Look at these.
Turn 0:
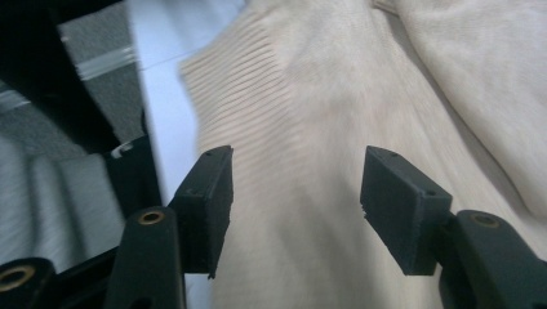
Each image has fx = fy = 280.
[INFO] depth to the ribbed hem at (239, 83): 174 millimeters
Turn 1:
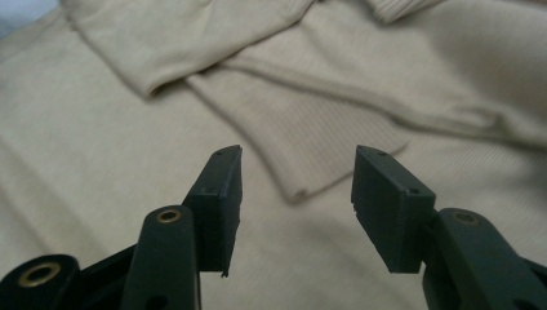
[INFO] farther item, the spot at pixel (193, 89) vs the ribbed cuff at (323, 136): The spot at pixel (193, 89)
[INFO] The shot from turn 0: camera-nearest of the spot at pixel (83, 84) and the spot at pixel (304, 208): The spot at pixel (304, 208)
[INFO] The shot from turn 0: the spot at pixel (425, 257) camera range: 73 millimeters
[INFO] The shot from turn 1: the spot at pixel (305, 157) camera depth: 161 millimeters
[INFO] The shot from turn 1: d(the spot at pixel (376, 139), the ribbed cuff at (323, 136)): 30 millimeters
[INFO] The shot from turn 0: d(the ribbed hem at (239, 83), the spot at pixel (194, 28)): 64 millimeters
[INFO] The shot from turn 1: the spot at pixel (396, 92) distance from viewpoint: 178 millimeters
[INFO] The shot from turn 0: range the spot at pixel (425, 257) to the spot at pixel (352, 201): 65 millimeters
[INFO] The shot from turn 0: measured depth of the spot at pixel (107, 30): 1204 millimeters
